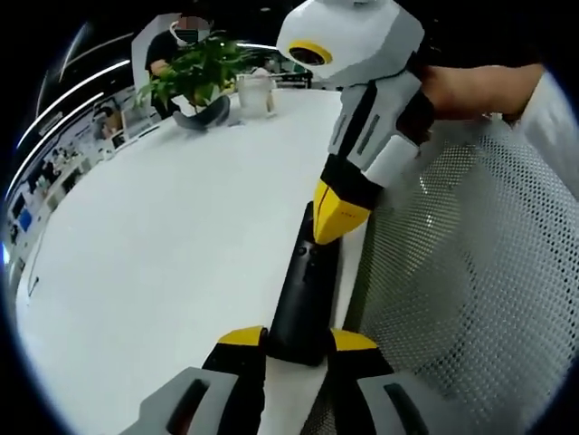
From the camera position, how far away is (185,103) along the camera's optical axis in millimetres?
433

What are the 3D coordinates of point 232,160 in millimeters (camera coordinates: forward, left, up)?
(301, 117, 125)

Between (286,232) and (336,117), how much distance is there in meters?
0.49

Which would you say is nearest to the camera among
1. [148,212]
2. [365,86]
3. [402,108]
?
[402,108]

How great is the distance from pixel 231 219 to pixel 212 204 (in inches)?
1.75

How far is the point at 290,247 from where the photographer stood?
0.18 meters

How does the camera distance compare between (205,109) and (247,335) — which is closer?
(247,335)

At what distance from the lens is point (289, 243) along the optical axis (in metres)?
0.18

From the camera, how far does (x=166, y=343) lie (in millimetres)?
112

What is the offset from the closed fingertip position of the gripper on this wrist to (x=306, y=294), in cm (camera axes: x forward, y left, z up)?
(0.5, -0.7, 0.7)

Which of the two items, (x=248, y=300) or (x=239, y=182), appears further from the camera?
(x=239, y=182)

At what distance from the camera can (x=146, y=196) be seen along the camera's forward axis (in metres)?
0.25

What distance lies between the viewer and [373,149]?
0.09m

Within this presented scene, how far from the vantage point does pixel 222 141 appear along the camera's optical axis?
0.37 meters

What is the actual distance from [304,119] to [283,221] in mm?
410

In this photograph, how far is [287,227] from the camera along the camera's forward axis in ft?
0.65

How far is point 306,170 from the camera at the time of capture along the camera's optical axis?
0.28m

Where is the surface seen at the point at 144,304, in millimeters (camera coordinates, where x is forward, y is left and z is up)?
(132, 152, -69)

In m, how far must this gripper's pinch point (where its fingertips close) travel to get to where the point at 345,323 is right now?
0.04

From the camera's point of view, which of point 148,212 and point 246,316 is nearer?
point 246,316

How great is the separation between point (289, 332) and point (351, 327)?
5.4 cm

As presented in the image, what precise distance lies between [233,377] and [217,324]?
86 millimetres

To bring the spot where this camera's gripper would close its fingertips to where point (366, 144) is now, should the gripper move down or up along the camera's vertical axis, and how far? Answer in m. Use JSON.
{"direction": "up", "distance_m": 0.099}

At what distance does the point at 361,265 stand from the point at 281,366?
11.0cm

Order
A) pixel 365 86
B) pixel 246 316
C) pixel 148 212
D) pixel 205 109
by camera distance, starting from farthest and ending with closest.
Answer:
1. pixel 205 109
2. pixel 148 212
3. pixel 246 316
4. pixel 365 86

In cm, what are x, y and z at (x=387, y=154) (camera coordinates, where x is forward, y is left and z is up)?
(8.3, -4.4, 4.0)

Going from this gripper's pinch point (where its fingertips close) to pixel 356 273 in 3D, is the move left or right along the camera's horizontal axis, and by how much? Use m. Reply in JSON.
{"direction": "right", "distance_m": 0.053}
